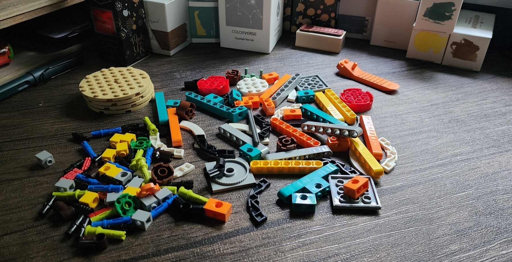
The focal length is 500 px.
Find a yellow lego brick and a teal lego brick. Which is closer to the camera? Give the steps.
Yellow lego brick: pixel (285, 167), depth ≈ 33.9 cm
Teal lego brick: pixel (217, 107), depth ≈ 39.8 cm
Depths: 33.9 < 39.8
Closer: yellow lego brick
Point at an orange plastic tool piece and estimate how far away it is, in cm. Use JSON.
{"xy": [364, 76], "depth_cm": 45.0}
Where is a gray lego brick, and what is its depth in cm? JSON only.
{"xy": [302, 154], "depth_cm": 35.1}
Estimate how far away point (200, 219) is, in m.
0.311
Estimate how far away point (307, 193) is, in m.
0.322
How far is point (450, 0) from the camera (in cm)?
44.2
